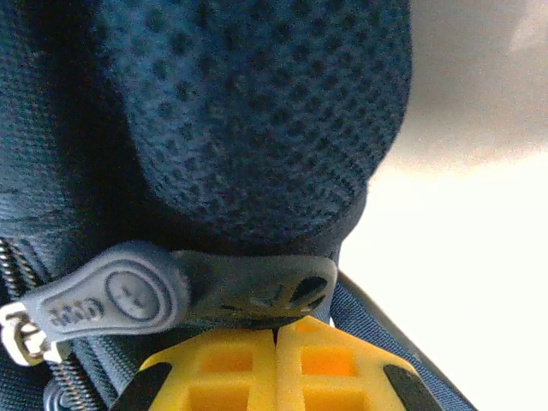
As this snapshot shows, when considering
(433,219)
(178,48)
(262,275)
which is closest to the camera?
(178,48)

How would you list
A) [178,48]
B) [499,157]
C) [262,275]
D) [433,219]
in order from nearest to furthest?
[178,48] < [262,275] < [499,157] < [433,219]

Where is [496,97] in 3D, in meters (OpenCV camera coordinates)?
(0.054, -0.026, 0.080)

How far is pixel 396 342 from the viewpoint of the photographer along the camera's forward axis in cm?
14.9

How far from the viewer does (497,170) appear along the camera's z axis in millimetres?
88

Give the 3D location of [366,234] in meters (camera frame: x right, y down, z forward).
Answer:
(0.037, 0.012, 0.130)

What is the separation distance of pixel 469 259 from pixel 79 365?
0.11m

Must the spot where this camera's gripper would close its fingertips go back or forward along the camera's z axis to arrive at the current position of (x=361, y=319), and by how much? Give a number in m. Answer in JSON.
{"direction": "forward", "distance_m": 0.058}

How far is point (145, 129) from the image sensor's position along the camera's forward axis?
0.05 meters

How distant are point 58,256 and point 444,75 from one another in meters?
0.09

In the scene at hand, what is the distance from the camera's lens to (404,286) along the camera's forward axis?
130 millimetres

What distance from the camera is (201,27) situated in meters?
0.04

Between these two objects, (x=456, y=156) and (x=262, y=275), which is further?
(x=456, y=156)

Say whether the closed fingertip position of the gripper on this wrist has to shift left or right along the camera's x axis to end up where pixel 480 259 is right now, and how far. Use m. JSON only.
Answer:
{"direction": "right", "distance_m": 0.064}

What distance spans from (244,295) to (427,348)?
112 mm

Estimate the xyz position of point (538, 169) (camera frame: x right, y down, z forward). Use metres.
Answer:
(0.066, -0.008, 0.082)

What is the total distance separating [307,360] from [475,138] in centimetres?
7.0

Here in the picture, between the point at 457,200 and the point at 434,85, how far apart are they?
0.114 ft

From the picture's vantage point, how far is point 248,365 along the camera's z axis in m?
0.07

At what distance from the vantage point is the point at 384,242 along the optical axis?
0.13 m

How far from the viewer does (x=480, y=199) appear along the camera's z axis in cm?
9.5

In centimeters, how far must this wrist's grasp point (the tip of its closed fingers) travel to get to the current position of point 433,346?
8.0

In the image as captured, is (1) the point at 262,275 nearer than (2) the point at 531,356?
Yes

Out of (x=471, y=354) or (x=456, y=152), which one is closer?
(x=456, y=152)

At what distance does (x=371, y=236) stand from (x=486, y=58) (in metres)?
0.07

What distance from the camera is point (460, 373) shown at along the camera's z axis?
13.3cm

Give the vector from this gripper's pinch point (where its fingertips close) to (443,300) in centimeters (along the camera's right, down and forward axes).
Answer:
(6.1, 0.1, 2.7)
